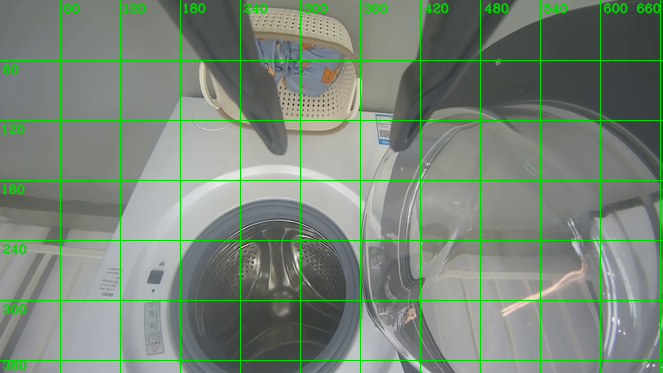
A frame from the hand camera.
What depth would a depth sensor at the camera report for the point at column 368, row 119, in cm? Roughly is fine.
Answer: 69 cm
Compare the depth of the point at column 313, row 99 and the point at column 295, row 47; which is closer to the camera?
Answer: the point at column 295, row 47
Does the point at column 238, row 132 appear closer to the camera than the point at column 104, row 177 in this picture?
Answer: yep
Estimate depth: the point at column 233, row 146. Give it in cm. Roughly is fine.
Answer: 59 cm
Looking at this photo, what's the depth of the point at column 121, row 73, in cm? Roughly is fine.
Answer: 63 cm
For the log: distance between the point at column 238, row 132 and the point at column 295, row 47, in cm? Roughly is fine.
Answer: 22 cm
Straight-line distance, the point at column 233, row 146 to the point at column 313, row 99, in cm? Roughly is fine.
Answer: 22 cm
